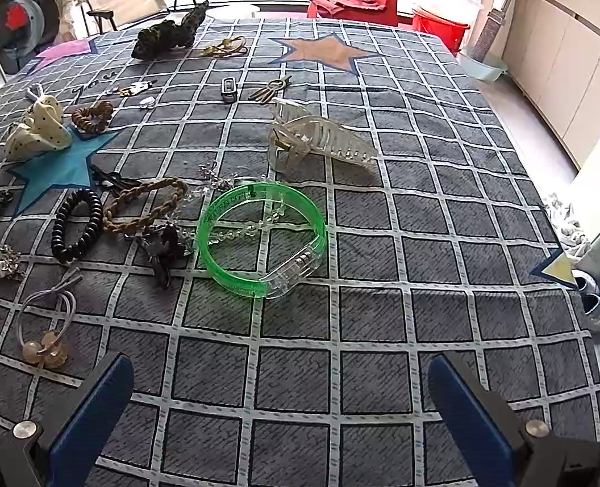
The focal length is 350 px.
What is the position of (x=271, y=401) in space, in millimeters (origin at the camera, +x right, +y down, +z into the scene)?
(-13, 77, 159)

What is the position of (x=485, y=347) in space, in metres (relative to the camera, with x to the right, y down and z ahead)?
(0.110, 0.059, 0.178)

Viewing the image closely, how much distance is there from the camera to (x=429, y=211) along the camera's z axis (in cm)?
23.8

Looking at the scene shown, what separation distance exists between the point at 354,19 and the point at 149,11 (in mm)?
1015

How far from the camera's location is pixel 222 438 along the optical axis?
146 millimetres

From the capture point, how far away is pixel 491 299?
19.6 cm

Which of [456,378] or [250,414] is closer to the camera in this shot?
[456,378]

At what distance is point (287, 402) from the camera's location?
0.159m

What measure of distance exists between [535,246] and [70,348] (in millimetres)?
326

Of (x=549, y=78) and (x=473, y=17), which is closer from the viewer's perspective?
(x=549, y=78)

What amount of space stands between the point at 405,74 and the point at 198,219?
1.033 feet

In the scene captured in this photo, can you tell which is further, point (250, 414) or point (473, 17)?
point (473, 17)

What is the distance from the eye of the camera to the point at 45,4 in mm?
1113

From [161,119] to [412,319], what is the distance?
0.907 feet

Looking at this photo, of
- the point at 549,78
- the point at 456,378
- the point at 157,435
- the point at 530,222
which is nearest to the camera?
the point at 456,378

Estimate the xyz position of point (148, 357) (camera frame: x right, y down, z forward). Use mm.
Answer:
(-80, 61, 167)

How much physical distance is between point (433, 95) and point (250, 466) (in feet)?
1.276

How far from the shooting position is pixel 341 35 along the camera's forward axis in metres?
0.452

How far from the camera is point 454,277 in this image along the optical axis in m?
0.206

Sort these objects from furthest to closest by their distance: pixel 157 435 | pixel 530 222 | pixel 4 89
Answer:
pixel 4 89, pixel 530 222, pixel 157 435

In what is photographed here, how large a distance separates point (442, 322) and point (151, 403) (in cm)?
16.5

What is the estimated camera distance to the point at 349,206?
0.239m

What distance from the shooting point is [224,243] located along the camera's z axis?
0.707 feet
